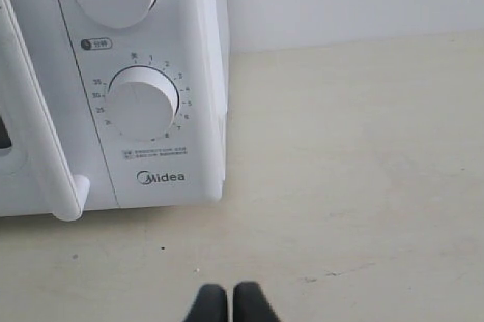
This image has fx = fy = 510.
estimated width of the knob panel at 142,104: 0.047 m
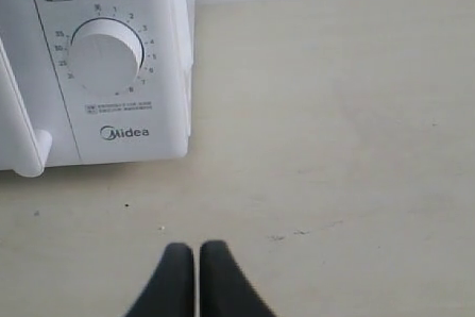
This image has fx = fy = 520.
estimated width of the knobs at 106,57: 0.049 m
